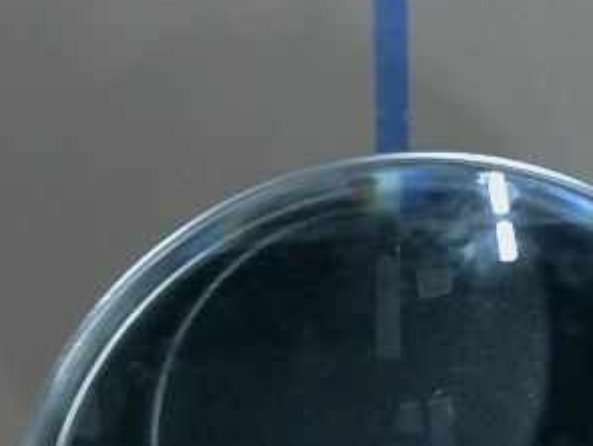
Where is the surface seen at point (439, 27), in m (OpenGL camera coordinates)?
(0.043, 0.059, -0.280)

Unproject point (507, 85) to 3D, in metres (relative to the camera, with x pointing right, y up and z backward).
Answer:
(0.064, 0.042, -0.280)

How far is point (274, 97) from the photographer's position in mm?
285

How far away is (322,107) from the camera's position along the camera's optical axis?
0.284 m

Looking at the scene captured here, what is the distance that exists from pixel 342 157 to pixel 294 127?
0.057 ft

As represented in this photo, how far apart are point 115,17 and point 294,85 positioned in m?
0.057

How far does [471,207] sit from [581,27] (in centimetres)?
8.2

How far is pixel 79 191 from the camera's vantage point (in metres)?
0.290

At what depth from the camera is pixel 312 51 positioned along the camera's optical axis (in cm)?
28.3

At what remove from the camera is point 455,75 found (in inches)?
11.06

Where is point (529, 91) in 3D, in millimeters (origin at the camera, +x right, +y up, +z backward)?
(71, 40, -280)

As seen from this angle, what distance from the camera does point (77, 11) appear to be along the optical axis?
0.286 metres

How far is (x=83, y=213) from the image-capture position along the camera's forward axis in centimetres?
29.0

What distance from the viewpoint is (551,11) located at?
27.8 cm

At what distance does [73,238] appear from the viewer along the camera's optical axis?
0.955ft
